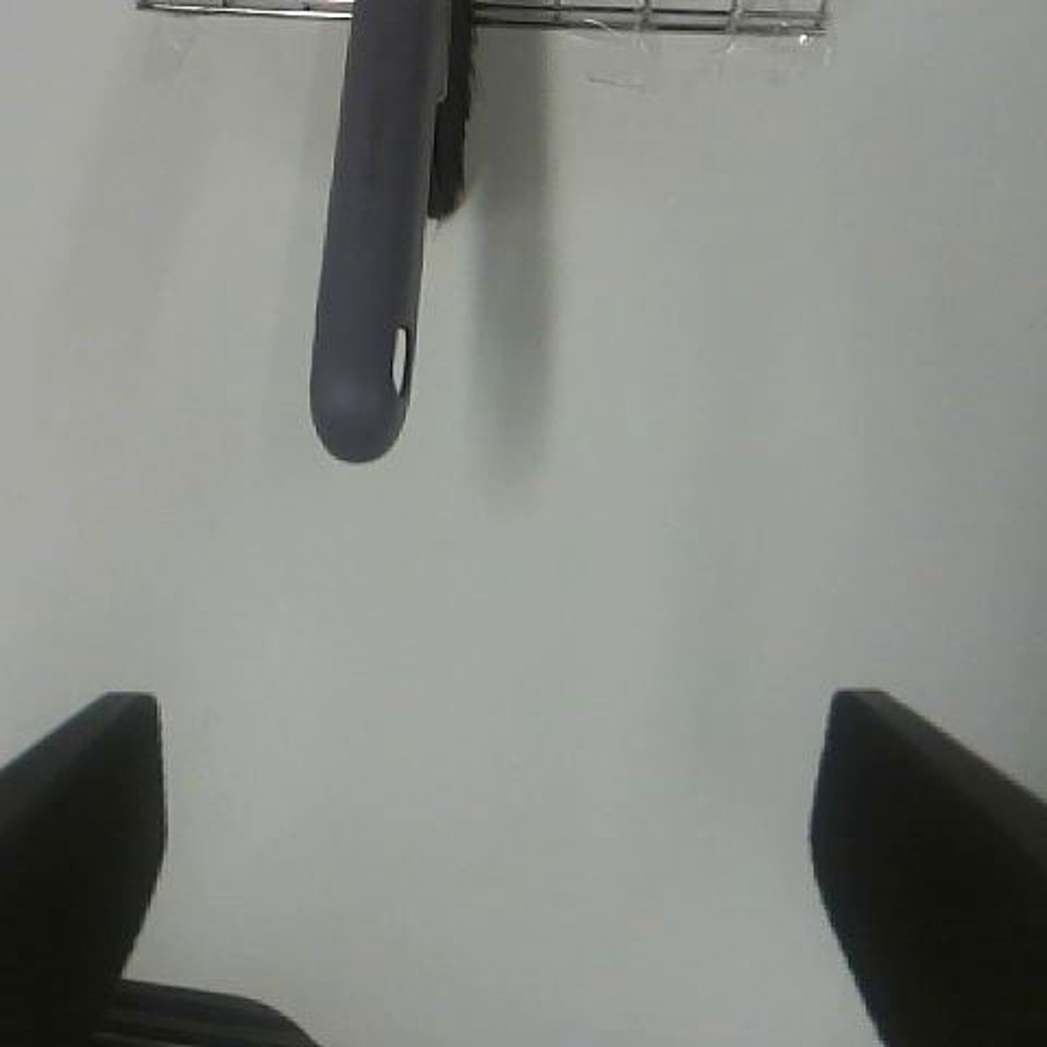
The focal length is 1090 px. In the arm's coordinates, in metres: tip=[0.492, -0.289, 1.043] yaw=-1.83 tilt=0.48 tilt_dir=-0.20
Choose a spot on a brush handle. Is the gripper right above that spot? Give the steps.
Brush handle: pixel (398, 42)
Spot straight below the gripper: (498, 657)
Gap right in the image ≈ -0.030 m
Gap up in the image ≈ 0.193 m
Image right, in the arm's axes = (cos(yaw), sin(yaw)) = (cos(-1.83), sin(-1.83)) = (-0.256, -0.967)
Image up, in the arm's axes = (-sin(yaw), cos(yaw)) = (0.967, -0.256)
Move = gap right * image right + gap up * image up = -0.030 * (-0.256, -0.967) + 0.193 * (0.967, -0.256) = (0.194, -0.020) m
Target = tip + move = (0.492, -0.289) + (0.194, -0.020) = (0.686, -0.309) m
Distance to move = sqrt(0.194^2 + (-0.020)^2) = 0.195 m
Lined up (within 0.02 m)? 0.195 >= 0.02, so no
